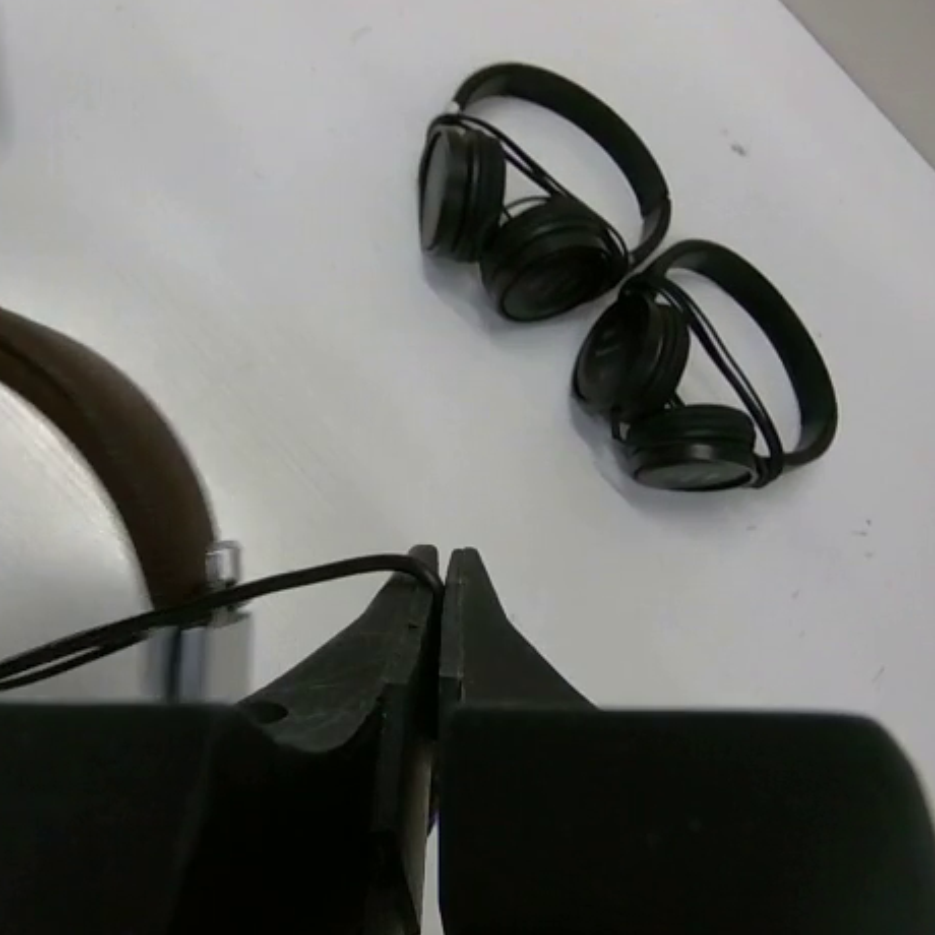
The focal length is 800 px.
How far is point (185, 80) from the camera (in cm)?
43.0
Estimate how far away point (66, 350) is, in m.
0.166
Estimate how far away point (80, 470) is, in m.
0.362
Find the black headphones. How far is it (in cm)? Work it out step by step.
Location: (549, 259)
Opposite edges: (441, 116), (629, 271)
Apparent size = √((629 − 441)² + (271 − 116)²) = 244 px
Actual size ≈ 13.2 cm
Depth = focal length × actual size ÷ apparent size = 800 × 13.2 ÷ 244 = 43.3 cm
